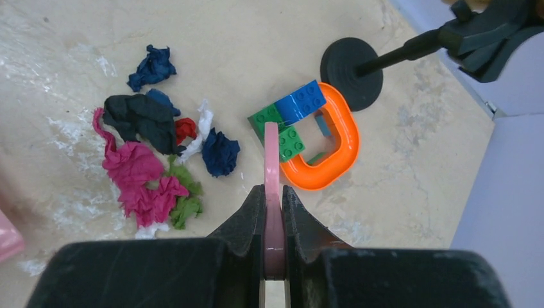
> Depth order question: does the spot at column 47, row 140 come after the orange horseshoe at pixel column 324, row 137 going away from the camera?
Nope.
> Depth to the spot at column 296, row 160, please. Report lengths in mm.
346 millimeters.
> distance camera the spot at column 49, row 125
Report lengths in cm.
27.2 centimeters.
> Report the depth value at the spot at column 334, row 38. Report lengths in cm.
41.5 centimeters.
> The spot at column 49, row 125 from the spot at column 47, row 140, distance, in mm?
14 millimeters.
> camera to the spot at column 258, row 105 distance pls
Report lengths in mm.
364 millimeters.
